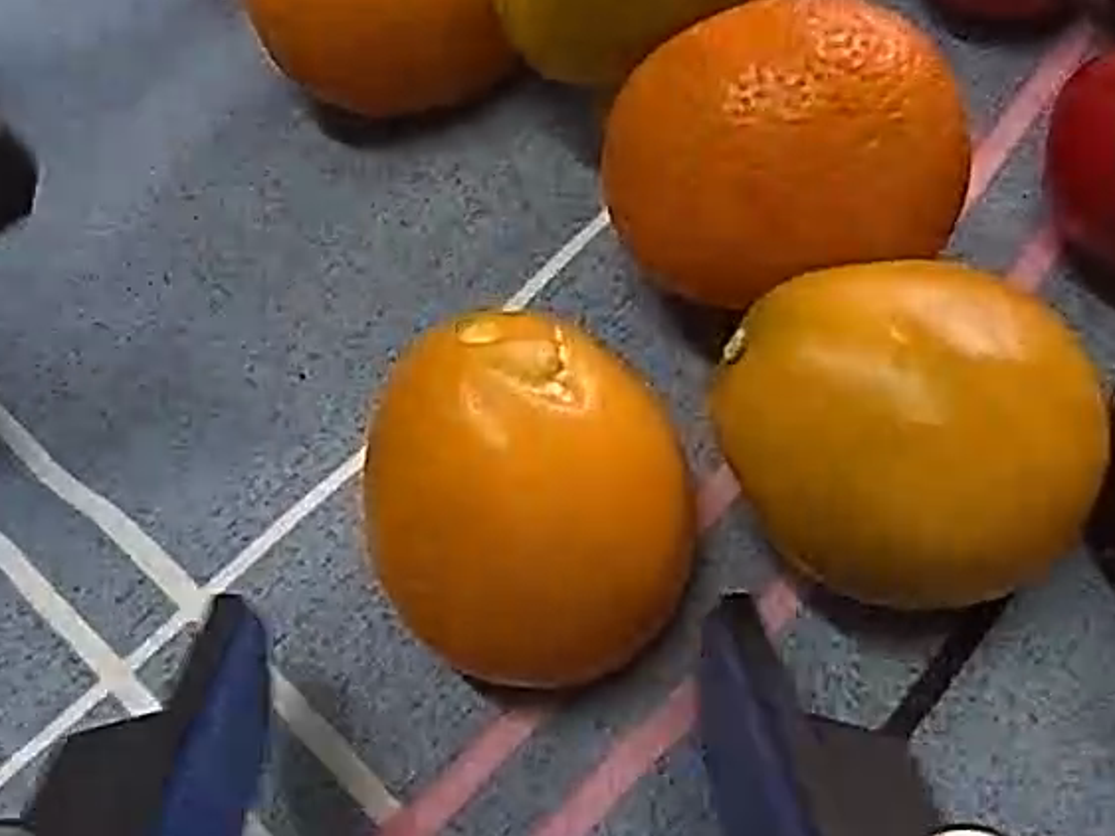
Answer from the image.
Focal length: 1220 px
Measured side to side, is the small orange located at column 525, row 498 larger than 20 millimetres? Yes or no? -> yes
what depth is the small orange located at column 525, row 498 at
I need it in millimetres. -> 110 millimetres
